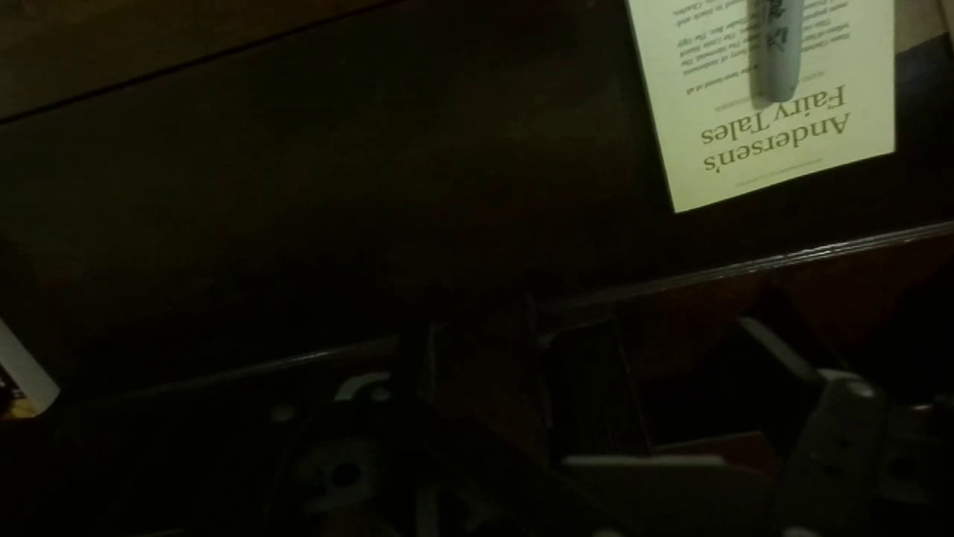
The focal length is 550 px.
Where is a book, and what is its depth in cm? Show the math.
Position in the image: (719, 112)
Edge pixels: (650, 106), (895, 106)
Span in the image = 895 − 650 = 245 px
Real span ≈ 13.6 cm
Distance from the camera = focal length × real span / span in the image = 550 × 13.6 / 245 = 30.5 cm
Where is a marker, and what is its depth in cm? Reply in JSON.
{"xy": [777, 60], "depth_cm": 29.0}
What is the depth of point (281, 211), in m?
0.384
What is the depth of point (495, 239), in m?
0.392
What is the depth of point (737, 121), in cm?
32.4
